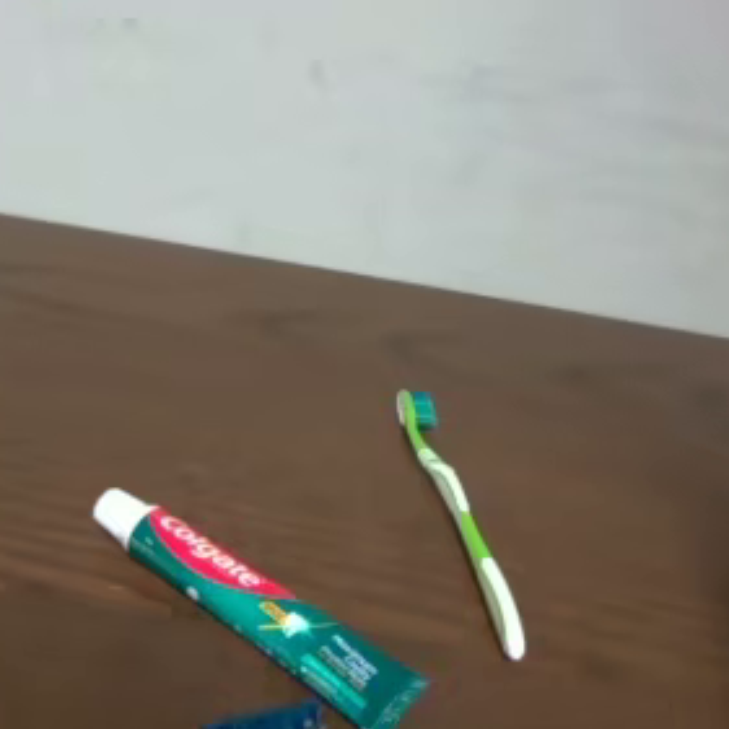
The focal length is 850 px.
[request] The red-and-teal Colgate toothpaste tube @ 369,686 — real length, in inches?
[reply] About 5.7 inches, I think.
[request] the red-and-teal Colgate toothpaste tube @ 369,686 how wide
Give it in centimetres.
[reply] About 2.2 centimetres, judging by the image.
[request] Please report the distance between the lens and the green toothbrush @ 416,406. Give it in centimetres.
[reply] Depth: 45.4 centimetres.
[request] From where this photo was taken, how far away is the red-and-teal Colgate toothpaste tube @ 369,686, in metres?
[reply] Depth: 0.292 metres.
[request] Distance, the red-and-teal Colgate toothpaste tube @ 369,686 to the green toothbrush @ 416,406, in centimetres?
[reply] Approximately 19.0 centimetres.
